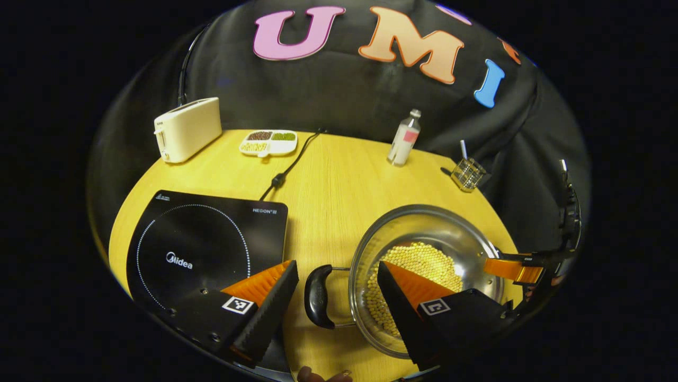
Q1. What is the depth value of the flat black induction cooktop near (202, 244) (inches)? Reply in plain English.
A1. The distance between the lens and the flat black induction cooktop near (202, 244) is 5.8 inches.

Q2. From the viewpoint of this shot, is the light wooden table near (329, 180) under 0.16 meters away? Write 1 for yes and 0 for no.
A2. 0

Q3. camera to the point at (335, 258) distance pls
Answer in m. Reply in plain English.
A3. Measured from the camera, the point at (335, 258) is 0.236 meters away.

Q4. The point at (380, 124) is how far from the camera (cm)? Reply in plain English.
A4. The point at (380, 124) has a depth from the camera of 54.9 centimeters.

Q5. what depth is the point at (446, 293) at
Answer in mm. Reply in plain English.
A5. Looking through the camera, the point at (446, 293) is about 81 millimeters away.

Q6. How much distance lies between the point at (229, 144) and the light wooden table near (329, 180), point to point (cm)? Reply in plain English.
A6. The distance of the point at (229, 144) from the light wooden table near (329, 180) is about 34.4 centimeters.

